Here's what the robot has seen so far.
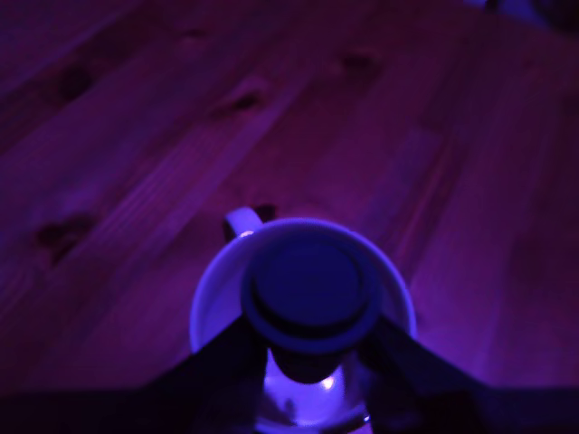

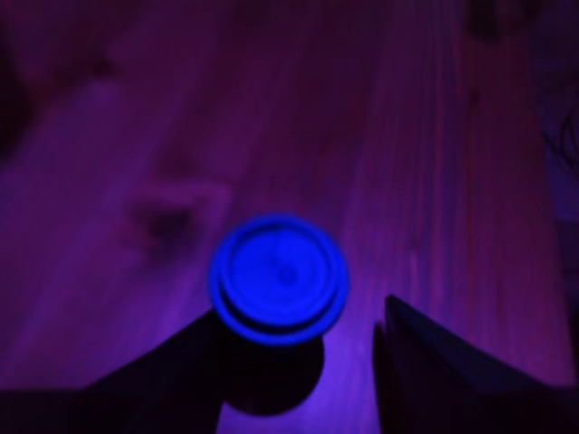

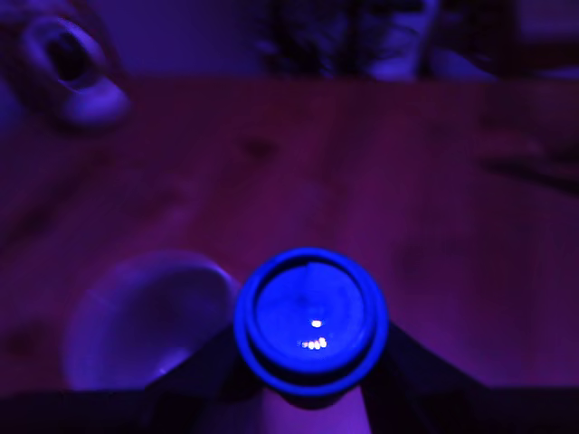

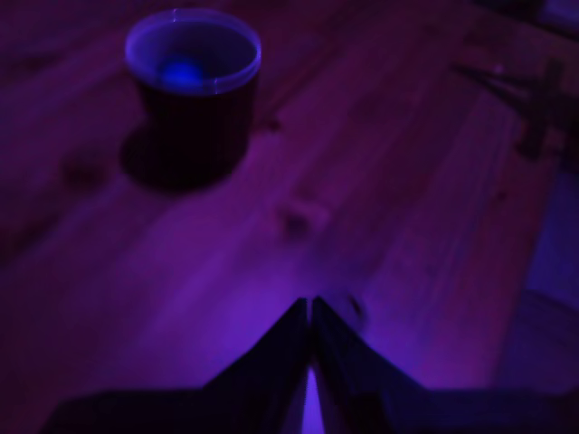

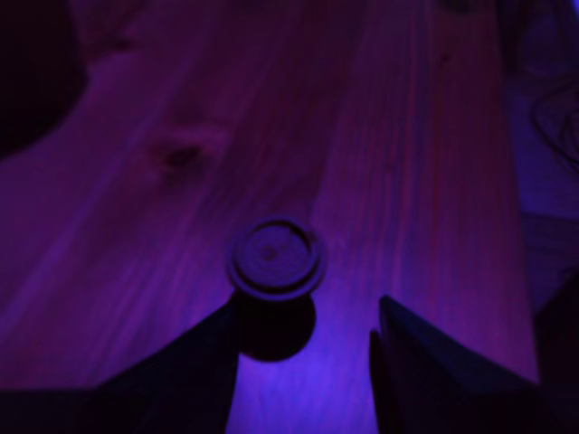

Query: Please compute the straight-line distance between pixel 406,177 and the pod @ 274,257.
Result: 9.1 cm
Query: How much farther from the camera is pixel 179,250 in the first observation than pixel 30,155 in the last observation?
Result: 6.8 cm
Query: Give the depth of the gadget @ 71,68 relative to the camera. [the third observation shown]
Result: 46.8 cm
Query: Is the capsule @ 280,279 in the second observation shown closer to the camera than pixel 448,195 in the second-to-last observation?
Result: Yes
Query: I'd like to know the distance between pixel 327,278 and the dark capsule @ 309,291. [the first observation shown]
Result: 0.5 cm
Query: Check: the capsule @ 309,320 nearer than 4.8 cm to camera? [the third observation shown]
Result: No
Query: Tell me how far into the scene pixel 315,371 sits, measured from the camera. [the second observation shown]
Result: 13.1 cm
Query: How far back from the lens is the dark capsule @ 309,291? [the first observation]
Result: 8.3 cm
